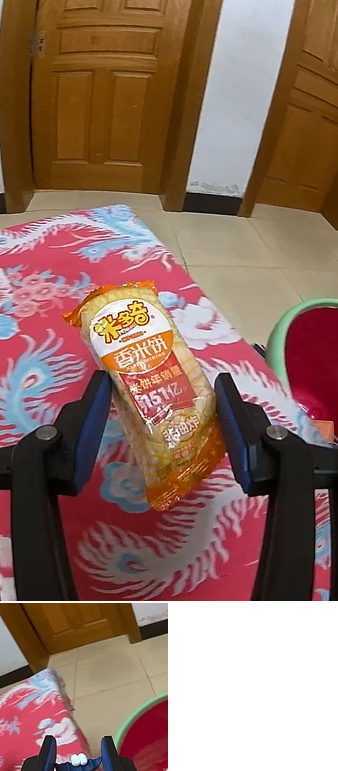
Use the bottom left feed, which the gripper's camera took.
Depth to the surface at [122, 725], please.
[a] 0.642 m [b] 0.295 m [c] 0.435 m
[b] 0.295 m

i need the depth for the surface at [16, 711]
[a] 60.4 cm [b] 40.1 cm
[b] 40.1 cm

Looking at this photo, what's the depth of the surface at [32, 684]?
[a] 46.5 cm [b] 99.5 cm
[a] 46.5 cm

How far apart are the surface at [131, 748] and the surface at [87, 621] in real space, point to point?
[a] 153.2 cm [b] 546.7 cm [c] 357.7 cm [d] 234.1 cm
[a] 153.2 cm

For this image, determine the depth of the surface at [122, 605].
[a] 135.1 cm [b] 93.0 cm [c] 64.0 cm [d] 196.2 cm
[a] 135.1 cm

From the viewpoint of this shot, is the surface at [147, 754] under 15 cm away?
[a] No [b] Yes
[a] No

